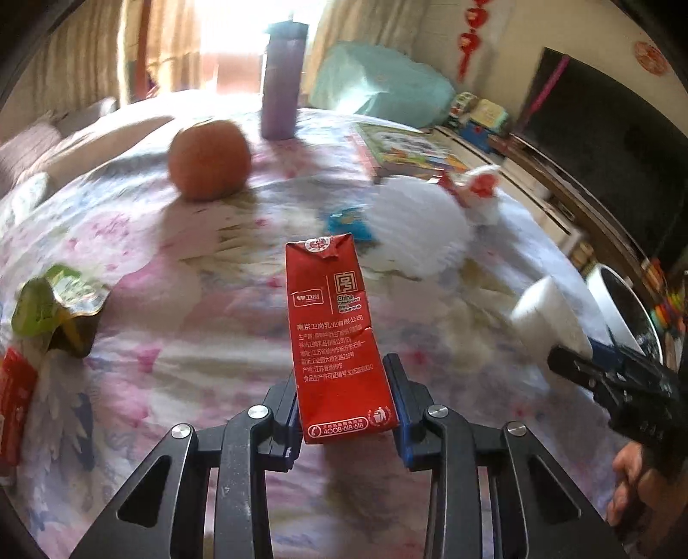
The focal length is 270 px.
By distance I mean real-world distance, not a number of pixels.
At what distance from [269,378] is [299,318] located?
5.1 cm

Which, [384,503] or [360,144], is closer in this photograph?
[384,503]

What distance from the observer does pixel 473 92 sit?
128.1cm

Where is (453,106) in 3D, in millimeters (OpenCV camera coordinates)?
(690, -1234, 1307)

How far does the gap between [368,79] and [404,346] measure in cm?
179.1

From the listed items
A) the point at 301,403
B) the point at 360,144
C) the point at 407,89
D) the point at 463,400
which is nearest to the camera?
the point at 301,403

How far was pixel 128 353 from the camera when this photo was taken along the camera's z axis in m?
0.12

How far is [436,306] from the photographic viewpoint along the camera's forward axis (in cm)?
17.2

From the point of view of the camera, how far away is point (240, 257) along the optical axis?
0.17 m

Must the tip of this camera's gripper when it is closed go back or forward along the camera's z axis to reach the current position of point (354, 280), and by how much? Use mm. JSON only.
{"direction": "back", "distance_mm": 25}

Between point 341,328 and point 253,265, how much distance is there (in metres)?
0.10

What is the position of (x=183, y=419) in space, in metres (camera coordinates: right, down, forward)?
(-0.083, 0.063, 0.106)

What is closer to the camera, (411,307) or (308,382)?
(308,382)

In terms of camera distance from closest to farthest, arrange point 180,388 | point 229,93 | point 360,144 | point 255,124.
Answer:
point 180,388
point 360,144
point 255,124
point 229,93

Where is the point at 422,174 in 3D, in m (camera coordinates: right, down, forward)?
(0.079, -0.129, 0.253)

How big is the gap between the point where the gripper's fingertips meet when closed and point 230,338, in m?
0.07

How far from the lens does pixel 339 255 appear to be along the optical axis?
0.11m

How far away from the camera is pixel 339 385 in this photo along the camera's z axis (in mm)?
86

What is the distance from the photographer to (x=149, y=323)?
0.13 metres

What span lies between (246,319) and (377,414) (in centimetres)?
9.7

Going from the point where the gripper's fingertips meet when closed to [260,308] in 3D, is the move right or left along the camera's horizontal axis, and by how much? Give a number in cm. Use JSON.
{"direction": "left", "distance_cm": 5.0}

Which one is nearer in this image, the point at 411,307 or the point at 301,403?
the point at 301,403

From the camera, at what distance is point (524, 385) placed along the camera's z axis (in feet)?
0.47

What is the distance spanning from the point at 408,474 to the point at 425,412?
0.06m

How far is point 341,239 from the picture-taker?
11.6cm

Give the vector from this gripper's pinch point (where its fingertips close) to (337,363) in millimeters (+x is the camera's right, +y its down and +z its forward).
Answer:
(-3, -11, -41)

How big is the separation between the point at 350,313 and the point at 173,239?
6.38 inches
